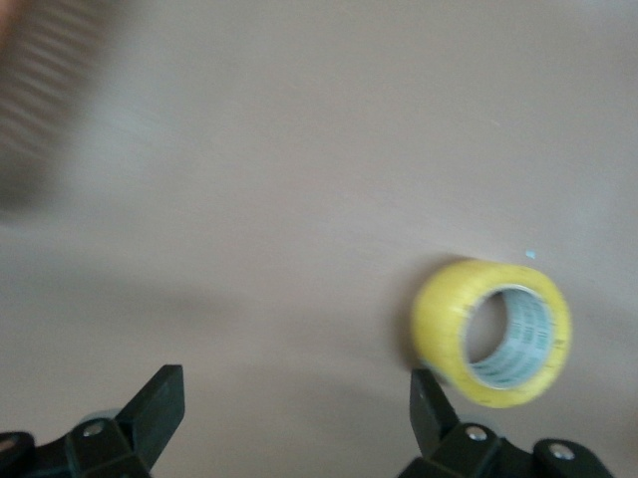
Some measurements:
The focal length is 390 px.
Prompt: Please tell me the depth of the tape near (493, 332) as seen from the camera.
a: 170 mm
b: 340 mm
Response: b

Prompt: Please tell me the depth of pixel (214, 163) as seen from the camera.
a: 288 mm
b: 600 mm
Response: a

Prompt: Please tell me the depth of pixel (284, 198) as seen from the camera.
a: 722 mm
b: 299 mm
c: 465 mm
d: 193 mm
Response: b

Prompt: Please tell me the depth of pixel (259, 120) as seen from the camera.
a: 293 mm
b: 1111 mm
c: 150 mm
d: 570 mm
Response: a

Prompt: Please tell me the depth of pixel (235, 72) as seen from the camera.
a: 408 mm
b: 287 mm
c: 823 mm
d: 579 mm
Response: b

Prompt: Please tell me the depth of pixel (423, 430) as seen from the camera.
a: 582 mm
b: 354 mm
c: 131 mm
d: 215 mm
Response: c

